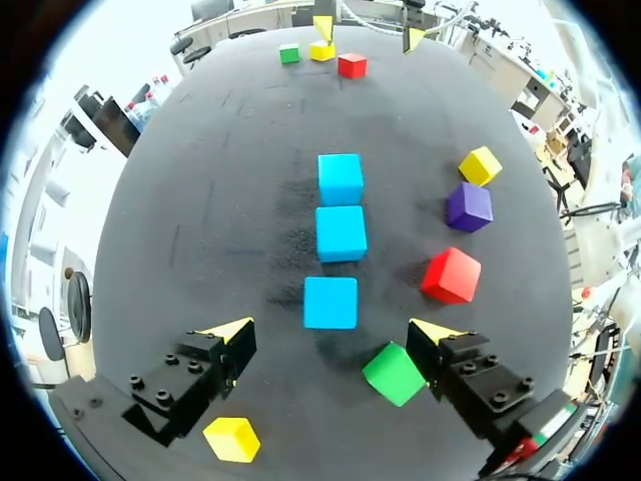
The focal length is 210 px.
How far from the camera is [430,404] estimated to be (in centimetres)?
12.0

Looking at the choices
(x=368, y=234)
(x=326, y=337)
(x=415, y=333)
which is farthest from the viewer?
(x=368, y=234)

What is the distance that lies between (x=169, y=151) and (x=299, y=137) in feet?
0.587

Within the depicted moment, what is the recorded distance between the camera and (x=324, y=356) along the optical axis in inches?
5.33

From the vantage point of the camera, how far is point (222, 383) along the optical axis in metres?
0.062

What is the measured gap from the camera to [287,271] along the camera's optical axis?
0.502 ft

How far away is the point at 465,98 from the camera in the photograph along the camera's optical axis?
0.763ft

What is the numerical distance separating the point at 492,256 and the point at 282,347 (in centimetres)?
19.9

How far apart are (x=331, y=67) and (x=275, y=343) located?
36.4cm

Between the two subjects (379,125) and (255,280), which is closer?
(255,280)

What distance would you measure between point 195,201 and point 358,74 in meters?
0.269

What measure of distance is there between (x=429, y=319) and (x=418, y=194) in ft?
0.348

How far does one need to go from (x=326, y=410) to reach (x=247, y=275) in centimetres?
12.0

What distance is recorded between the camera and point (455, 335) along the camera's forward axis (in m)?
0.072

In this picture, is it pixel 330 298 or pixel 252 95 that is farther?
pixel 252 95

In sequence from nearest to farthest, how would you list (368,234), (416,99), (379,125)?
(368,234), (379,125), (416,99)

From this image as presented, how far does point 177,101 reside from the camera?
9.32 inches

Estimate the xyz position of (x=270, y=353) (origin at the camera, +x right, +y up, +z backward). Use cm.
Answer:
(-4.3, -7.9, -13.5)

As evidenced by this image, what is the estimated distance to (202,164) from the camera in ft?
0.605

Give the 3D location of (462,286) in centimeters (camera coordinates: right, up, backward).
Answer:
(8.8, -2.7, -11.9)

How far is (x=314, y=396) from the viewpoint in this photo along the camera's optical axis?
125 mm

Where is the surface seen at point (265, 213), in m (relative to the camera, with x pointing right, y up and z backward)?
(-0.053, 0.026, -0.167)

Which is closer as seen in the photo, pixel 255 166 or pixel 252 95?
pixel 255 166
